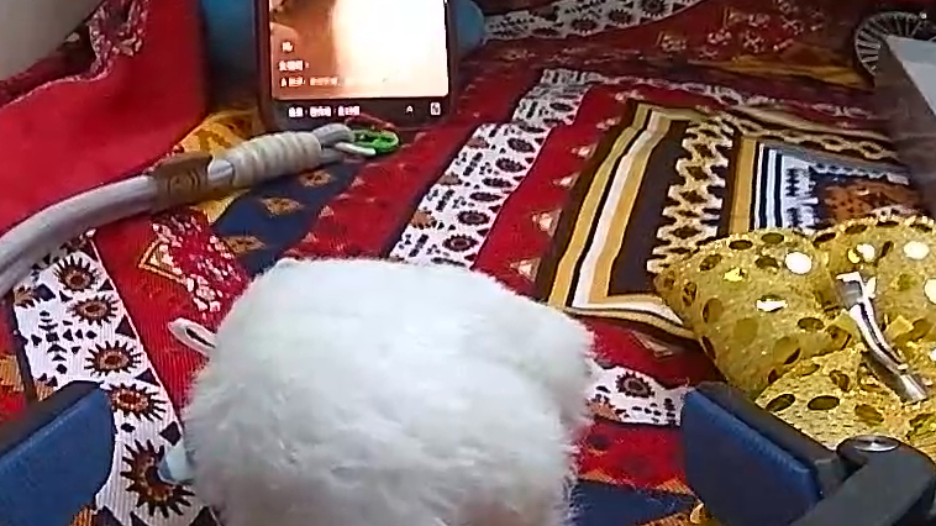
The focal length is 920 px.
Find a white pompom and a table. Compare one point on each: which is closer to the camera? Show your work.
White pompom: at (392, 421), depth ≈ 14.1 cm
Table: at (657, 82), depth ≈ 42.3 cm
Depths: 14.1 < 42.3
Closer to the camera: white pompom
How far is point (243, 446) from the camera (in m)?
0.141
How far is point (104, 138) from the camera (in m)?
0.318
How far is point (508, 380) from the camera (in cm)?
15.9
